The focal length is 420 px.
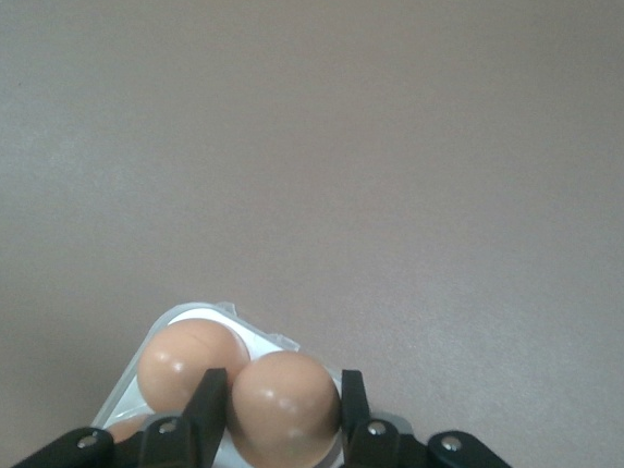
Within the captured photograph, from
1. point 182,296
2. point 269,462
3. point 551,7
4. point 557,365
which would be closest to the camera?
point 269,462

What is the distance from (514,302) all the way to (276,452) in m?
0.142

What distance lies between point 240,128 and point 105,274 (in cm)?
11.5

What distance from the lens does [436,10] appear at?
274 millimetres

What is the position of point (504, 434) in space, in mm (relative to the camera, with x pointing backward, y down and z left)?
(-190, 93, -89)

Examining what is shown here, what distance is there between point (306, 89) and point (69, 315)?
0.189 metres

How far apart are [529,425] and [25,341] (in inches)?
10.21

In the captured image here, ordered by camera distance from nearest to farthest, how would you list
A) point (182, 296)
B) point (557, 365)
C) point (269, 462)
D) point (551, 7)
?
point (269, 462) → point (557, 365) → point (182, 296) → point (551, 7)

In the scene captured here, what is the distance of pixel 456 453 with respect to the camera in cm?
10.3

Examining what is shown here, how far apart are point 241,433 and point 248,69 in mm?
219

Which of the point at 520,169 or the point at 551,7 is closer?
the point at 520,169

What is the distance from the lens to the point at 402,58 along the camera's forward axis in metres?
0.264

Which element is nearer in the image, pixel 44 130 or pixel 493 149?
pixel 493 149

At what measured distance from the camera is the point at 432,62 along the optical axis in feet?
0.854

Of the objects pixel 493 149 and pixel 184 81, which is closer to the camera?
pixel 493 149

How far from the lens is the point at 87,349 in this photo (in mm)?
220

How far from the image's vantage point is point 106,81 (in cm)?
27.9

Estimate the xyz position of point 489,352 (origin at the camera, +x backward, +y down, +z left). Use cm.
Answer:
(-20.2, 5.7, -8.6)

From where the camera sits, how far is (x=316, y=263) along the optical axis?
225 millimetres

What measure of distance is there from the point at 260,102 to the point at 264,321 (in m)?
0.134

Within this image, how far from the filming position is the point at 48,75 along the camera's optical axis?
28.5 cm

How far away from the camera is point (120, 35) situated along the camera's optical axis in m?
0.291

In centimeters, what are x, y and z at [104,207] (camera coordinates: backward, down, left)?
(-24.8, -1.6, 12.2)
